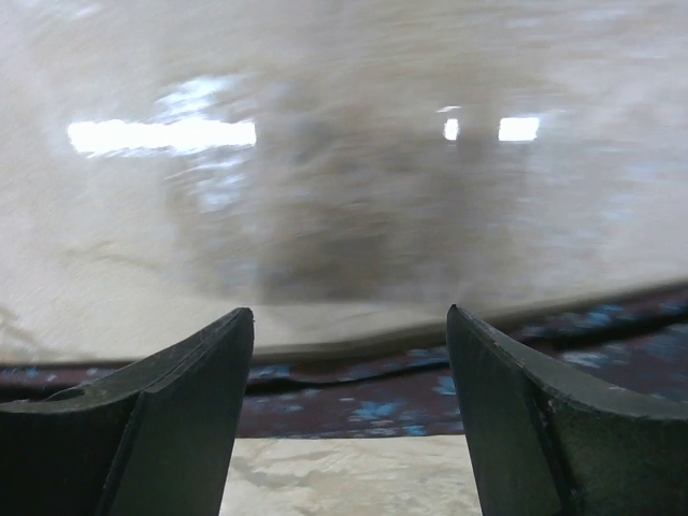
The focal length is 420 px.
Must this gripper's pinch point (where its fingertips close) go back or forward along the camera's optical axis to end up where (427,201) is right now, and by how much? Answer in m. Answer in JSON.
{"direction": "back", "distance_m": 0.020}

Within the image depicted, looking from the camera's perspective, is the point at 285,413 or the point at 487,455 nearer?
the point at 487,455

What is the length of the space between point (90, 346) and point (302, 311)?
9.7 cm

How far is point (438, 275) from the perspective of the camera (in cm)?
14.6

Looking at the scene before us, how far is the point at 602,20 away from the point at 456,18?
3.4cm

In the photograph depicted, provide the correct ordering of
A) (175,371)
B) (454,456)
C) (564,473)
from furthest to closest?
(454,456) > (175,371) > (564,473)

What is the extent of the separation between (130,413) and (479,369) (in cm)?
8.2

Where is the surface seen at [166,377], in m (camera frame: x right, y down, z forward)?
(-0.037, 0.022, 0.083)

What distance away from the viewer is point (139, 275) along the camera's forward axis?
0.154 meters

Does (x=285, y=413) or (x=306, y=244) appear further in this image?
(x=285, y=413)

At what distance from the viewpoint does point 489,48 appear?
10.4 cm

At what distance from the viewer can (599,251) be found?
13.6 cm

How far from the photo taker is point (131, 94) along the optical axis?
116mm

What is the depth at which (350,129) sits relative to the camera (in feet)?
0.388

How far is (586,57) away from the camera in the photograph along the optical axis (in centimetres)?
10.4

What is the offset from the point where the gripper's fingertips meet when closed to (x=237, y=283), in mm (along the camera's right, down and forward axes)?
(-41, -11, 4)

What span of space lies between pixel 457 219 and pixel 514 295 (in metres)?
0.038

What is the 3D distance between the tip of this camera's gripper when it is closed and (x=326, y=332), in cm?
2.0

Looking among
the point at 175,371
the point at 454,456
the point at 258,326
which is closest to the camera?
the point at 175,371

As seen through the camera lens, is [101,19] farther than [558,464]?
Yes

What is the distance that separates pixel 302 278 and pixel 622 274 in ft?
0.358

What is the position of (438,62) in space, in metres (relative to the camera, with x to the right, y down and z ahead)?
(0.022, -0.051, 0.107)

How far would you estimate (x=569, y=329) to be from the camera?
0.155 meters

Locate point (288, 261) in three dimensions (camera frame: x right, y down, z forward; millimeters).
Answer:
(-22, -1, 146)

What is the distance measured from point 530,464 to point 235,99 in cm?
11.2

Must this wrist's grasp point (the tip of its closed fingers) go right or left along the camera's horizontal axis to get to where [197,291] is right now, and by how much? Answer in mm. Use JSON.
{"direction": "left", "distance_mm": 56}

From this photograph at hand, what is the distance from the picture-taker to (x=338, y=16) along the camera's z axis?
102mm
